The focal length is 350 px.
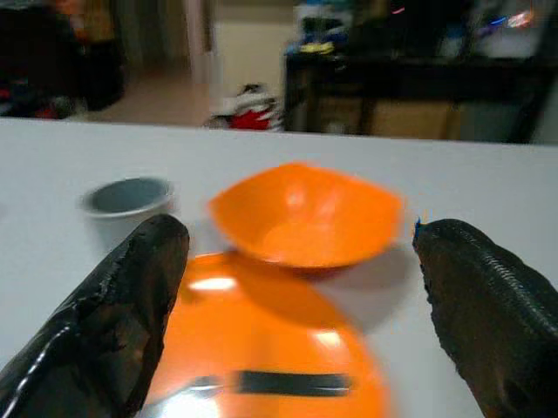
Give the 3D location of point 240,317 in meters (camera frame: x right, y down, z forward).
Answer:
(-0.033, 0.095, 0.301)

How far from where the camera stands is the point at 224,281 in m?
0.33

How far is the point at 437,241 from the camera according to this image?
0.09 metres

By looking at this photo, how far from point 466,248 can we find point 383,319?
0.807 feet

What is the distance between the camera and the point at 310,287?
320mm

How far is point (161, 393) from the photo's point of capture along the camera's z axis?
240mm

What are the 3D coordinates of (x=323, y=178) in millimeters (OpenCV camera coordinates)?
(55, -33, 433)

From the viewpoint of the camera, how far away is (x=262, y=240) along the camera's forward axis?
1.299 feet

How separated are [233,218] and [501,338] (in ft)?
1.05

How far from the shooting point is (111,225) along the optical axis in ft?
0.95

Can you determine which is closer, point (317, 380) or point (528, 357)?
point (528, 357)

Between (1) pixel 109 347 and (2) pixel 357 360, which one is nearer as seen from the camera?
(1) pixel 109 347

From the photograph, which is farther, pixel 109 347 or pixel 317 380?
pixel 317 380

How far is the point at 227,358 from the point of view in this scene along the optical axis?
0.27 metres

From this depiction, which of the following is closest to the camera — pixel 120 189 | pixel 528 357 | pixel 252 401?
pixel 528 357

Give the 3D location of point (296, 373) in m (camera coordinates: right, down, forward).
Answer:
(0.013, 0.122, 0.258)

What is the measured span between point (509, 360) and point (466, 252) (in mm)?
22

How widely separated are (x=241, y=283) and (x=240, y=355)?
0.244ft

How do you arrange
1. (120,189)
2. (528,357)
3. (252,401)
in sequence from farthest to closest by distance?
(120,189)
(252,401)
(528,357)

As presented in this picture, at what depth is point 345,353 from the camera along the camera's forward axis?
266mm

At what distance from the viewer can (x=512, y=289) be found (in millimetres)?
66

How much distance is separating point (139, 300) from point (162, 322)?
0.01 metres

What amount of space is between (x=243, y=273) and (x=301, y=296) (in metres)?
0.06
